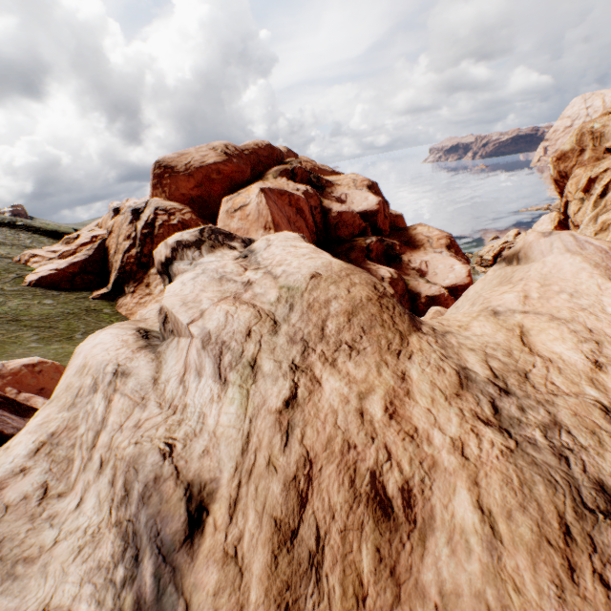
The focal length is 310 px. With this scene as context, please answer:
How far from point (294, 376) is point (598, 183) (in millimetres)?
37423

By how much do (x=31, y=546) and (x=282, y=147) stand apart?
63.1 m

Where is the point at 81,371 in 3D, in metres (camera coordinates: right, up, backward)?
(-1.61, -0.48, -2.20)

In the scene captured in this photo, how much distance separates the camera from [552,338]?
205 cm

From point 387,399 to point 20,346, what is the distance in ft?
98.6

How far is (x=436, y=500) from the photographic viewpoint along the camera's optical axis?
3.90ft

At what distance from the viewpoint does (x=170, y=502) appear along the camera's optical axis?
133cm

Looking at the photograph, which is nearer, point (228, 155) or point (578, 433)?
point (578, 433)

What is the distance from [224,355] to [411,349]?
109cm

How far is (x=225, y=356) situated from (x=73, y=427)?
108 cm

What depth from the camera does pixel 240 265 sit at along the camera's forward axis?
2775 mm

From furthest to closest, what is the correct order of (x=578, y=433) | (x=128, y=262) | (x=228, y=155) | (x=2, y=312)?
(x=228, y=155) > (x=128, y=262) > (x=2, y=312) > (x=578, y=433)

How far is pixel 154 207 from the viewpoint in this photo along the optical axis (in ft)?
114

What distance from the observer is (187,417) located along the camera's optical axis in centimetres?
169

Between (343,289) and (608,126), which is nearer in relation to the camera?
(343,289)

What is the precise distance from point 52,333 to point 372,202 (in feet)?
130

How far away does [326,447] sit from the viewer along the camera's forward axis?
133 centimetres

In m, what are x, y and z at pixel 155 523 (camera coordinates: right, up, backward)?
(-0.63, -0.91, -1.27)

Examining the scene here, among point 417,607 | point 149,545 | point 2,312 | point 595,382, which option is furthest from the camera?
point 2,312

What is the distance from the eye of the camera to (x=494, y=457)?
1.30m

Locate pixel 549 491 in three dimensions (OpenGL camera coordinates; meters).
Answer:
(0.96, -0.73, -1.21)

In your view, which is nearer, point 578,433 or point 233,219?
point 578,433

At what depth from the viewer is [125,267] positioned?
3400 cm
